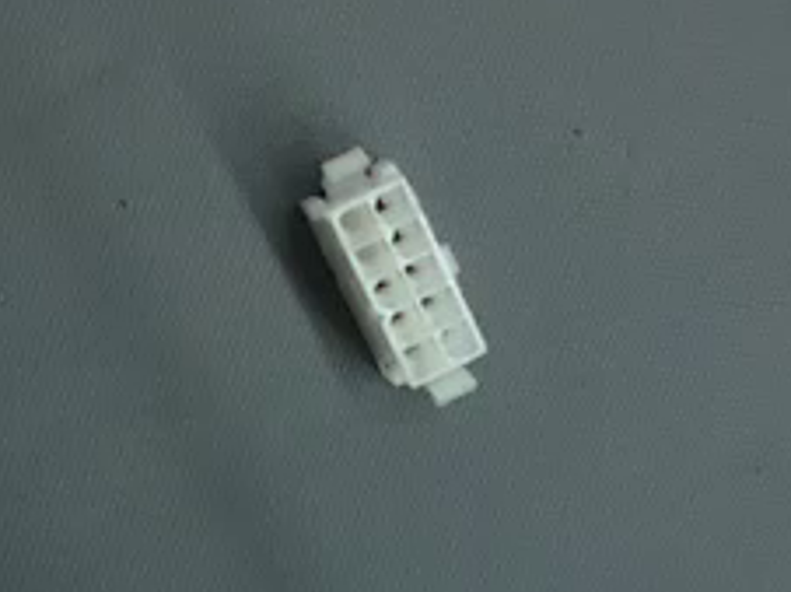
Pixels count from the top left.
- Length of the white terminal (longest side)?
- 3.3 cm
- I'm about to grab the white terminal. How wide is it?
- 1.3 cm
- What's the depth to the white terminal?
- 24.7 cm
